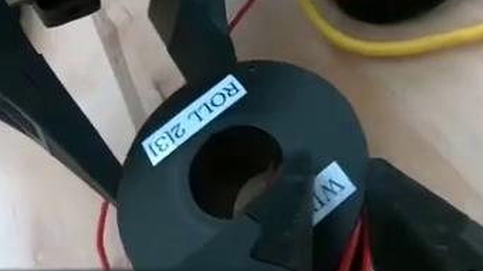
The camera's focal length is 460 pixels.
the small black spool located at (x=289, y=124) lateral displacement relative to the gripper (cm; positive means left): 1.2
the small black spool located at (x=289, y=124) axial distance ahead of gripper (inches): 0.5
